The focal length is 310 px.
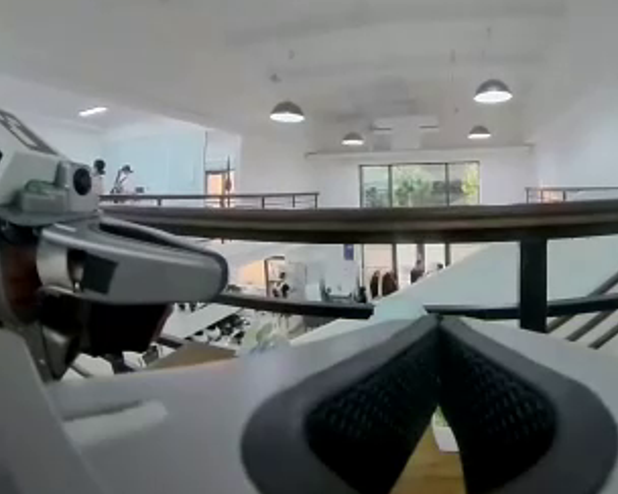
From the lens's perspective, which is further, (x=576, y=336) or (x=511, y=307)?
(x=576, y=336)

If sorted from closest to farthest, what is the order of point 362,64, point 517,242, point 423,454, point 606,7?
1. point 423,454
2. point 517,242
3. point 606,7
4. point 362,64

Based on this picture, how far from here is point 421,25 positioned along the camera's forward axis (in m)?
3.33

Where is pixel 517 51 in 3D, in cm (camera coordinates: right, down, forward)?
(299.8, -296.2, 333.4)

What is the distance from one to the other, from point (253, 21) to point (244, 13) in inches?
7.59

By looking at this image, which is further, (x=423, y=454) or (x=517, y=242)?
(x=517, y=242)

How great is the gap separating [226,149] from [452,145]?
4526mm

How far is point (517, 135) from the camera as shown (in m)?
4.66

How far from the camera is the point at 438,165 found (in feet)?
17.92

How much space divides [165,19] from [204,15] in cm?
58.6

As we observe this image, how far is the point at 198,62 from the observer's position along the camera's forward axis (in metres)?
4.87

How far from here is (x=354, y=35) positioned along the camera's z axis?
3.86 metres

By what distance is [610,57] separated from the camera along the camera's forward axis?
5.245ft

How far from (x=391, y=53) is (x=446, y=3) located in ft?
4.54

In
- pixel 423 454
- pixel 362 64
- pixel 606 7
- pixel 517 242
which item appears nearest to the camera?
pixel 423 454

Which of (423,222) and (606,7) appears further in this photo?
(606,7)

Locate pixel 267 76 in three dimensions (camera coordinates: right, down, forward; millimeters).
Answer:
(-937, -3022, 5382)

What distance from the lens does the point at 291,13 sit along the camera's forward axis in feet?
11.92

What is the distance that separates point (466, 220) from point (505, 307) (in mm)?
216

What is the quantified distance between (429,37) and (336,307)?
4.46 meters

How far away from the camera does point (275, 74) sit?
5.22m

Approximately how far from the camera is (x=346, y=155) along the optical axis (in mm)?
6152

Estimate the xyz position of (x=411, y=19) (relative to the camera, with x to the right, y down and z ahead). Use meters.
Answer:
(1.155, -3.017, 3.271)
